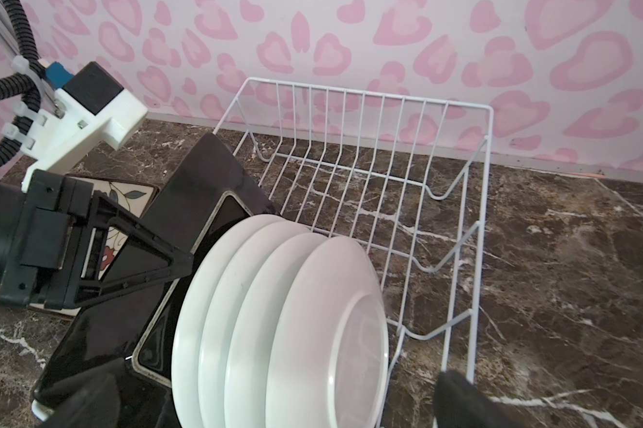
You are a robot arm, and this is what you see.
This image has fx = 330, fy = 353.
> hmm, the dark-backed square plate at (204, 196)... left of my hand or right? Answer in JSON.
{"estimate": "left"}
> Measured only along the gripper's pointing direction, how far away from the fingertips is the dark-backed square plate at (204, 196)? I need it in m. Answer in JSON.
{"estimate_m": 0.171}
